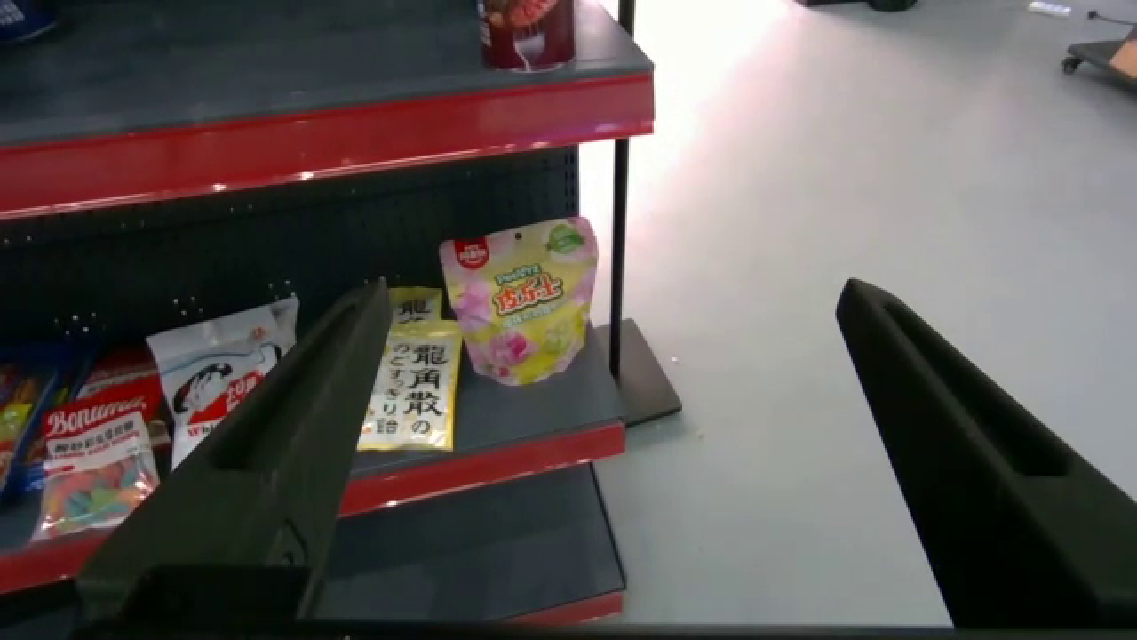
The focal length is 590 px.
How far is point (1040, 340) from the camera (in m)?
1.552
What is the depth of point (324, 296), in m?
0.835
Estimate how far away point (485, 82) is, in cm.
37.6
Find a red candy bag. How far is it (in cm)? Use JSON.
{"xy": [100, 468], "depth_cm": 63.7}
